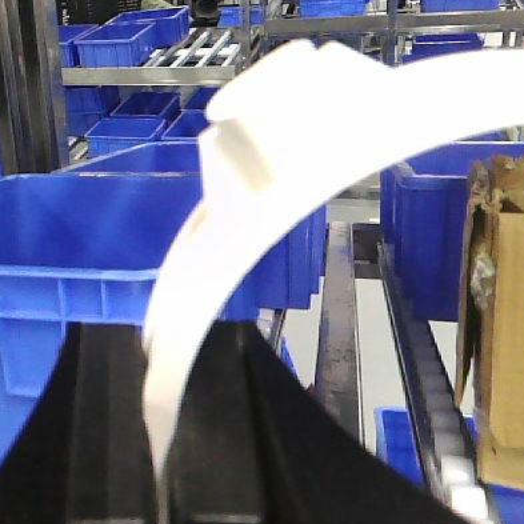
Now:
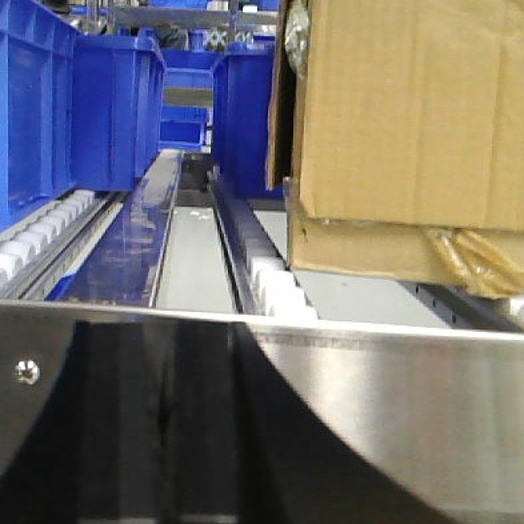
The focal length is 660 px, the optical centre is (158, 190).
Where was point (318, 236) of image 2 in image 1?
[508, 456]
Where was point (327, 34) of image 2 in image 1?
[513, 286]
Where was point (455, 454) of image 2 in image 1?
out of view
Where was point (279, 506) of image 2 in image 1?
on the gripper
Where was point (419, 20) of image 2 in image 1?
out of view
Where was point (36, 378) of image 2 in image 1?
out of view
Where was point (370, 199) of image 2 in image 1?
out of view
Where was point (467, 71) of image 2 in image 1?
out of view
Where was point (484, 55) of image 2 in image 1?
out of view
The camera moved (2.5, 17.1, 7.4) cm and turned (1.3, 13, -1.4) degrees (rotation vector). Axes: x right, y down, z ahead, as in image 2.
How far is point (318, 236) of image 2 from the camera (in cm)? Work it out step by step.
Same point in image 1: (508, 456)
Lens distortion: small
With the camera's turn undone = (508, 456) rotated by (-1.3, -13, 1.4) degrees = (330, 456)
Shift in y = 456 - 236 = 220 px
Pixels from centre = 456 - 190 = 266 px
Depth = (focal length * move down - pixels from centre * move ahead) / shift = (660 * 17.1 - 266 * 7.4) / 220 = (11286 - 1968.4) / 220 = 9317.6 / 220 = 42.4 cm
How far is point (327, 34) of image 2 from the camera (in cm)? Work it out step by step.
Same point in image 1: (513, 286)
Lens distortion: small
With the camera's turn undone = (513, 286) rotated by (-1.3, -13, 1.4) degrees = (337, 299)
Shift in y = 299 - 34 = 265 px
Pixels from centre = 299 - 190 = 109 px
Depth = (focal length * move down - pixels from centre * move ahead) / shift = (660 * 17.1 - 109 * 7.4) / 265 = (11286 - 806.6) / 265 = 10479.4 / 265 = 39.5 cm
